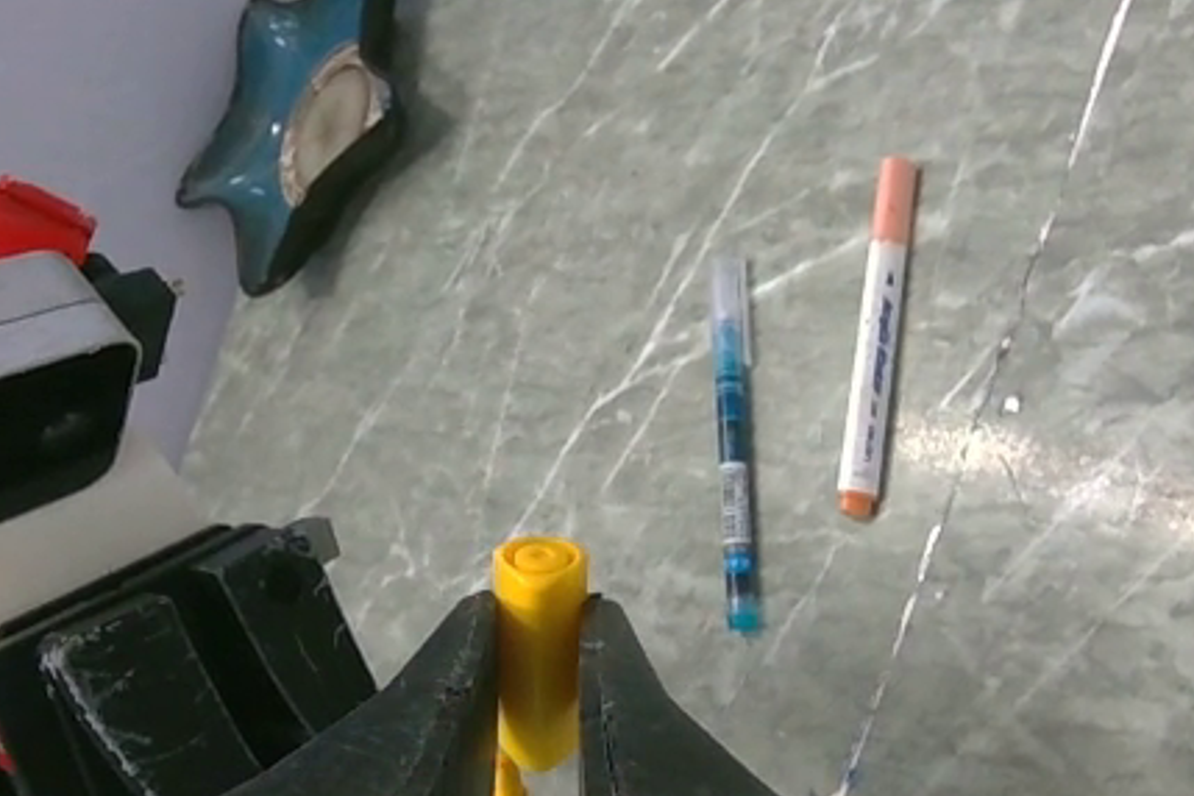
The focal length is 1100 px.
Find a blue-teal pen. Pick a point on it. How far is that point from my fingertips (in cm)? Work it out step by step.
Where the fingertips would meet: at (537, 628), depth ~ 14.9 cm
Blue-teal pen: at (733, 357), depth ~ 40.3 cm
Forward = object depth - fingertip depth = 40.3 - 14.9 = 25.4 cm
Right of the fingertips ~ 6.3 cm
Down from the fingertips ~ -6.8 cm
Distance = sqrt(forward**2 + right**2 + down**2) = sqrt(25.4**2 + 6.3**2 + (-6.8)**2) = 27.0 cm
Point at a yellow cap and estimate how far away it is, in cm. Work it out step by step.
Location: (541, 574)
Edges: (539, 538), (539, 769)
Size in the image = 769 - 538 = 231 px
True size ~ 3.2 cm
Distance = focal length * true size / size in the image = 1100 * 3.2 / 231 = 15.2 cm
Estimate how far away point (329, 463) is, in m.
0.58
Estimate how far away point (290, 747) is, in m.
0.20
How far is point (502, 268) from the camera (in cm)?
51.7
